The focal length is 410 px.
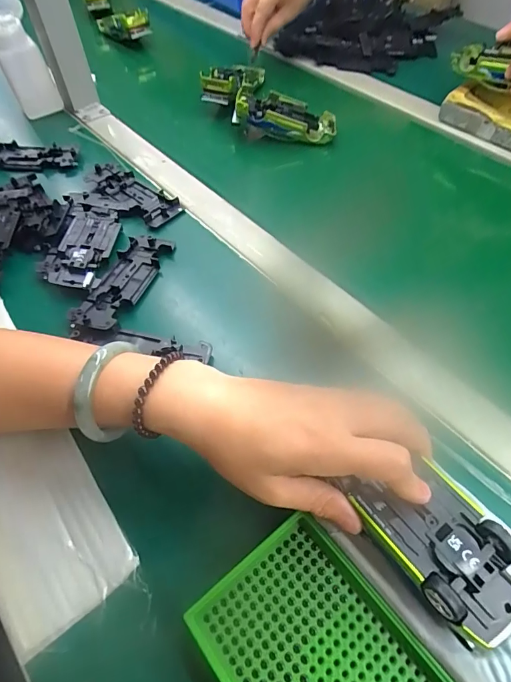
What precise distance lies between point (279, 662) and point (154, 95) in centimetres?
117.4

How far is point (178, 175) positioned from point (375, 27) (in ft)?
1.459

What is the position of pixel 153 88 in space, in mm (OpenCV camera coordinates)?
(-251, -619, 1005)

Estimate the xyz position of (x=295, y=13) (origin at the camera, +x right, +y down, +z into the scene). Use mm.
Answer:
(60, -495, 619)

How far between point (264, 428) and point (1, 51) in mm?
590

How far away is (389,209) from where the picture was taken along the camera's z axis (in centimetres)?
67.7

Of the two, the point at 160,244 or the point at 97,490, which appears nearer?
the point at 97,490

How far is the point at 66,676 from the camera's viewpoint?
0.227 meters

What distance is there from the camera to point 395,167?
0.628 meters

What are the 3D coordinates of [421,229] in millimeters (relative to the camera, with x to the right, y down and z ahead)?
(281, -190, 696)

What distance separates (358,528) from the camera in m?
0.229

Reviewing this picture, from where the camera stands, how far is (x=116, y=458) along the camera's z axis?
0.289 m

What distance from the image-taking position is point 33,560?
10.17 inches

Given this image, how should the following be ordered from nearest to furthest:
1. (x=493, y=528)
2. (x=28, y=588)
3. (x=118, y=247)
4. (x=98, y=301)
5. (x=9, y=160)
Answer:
(x=493, y=528) → (x=28, y=588) → (x=98, y=301) → (x=118, y=247) → (x=9, y=160)

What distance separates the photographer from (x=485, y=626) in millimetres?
200

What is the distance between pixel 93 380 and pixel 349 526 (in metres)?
0.171

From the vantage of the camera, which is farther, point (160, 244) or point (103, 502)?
point (160, 244)

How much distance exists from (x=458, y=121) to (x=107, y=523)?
601 mm

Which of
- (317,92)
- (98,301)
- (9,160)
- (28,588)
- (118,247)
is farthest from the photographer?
(317,92)

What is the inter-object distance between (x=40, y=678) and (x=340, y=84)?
0.729m

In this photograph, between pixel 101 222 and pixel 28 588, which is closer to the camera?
pixel 28 588

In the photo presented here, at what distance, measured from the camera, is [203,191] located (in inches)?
18.49

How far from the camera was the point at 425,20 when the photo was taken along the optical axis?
664 mm
